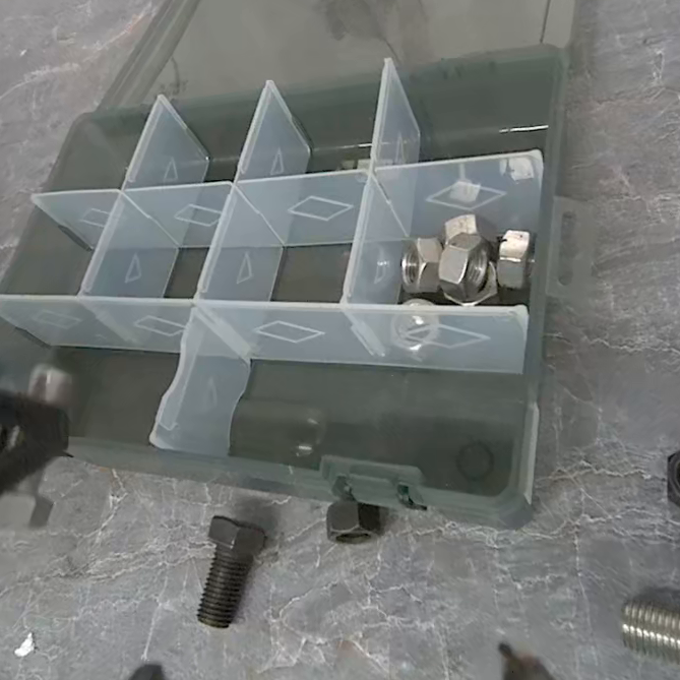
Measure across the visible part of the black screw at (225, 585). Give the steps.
True size: about 4.2 cm
Opposite edges: (215, 627), (242, 522)
Size in pixels = sqrt((242 - 215)^2 + (627 - 522)^2) = 108 px
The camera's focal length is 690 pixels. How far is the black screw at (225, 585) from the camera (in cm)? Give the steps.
Depth = focal length * true size / size in pixels = 690 * 4.2 / 108 = 26.8 cm
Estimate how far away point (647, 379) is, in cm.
27.3
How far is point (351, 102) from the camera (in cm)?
36.3
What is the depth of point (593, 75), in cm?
35.3
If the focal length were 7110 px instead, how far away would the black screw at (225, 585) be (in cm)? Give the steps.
Depth = focal length * true size / size in pixels = 7110 * 4.2 / 108 = 276.5 cm
